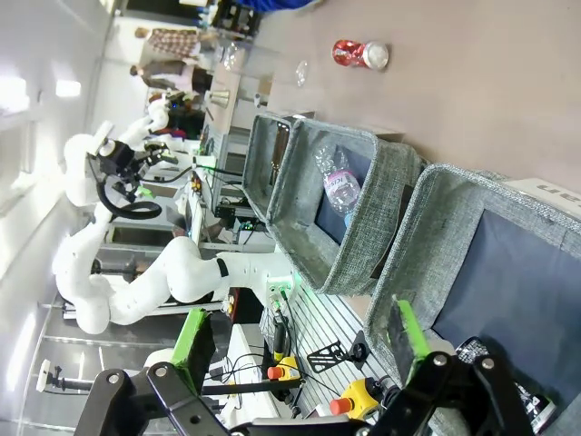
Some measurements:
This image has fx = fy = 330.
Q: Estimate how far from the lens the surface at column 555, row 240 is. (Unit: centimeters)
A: 23.5
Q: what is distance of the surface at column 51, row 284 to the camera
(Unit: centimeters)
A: 322.3
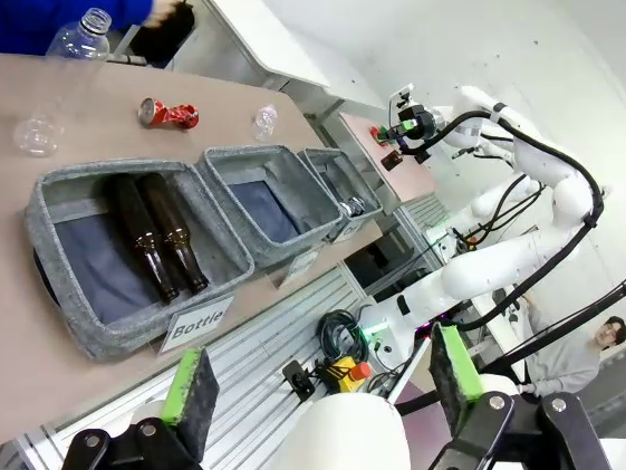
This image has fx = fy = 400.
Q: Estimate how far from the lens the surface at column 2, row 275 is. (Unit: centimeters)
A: 37.9
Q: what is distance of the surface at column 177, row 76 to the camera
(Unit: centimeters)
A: 90.2
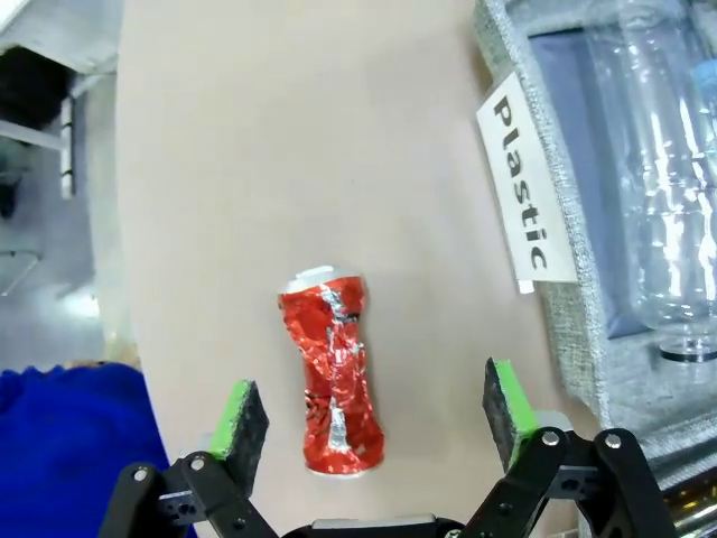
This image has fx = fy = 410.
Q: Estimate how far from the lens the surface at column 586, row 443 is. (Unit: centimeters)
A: 9.3
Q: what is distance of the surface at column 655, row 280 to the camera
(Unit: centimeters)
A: 21.6
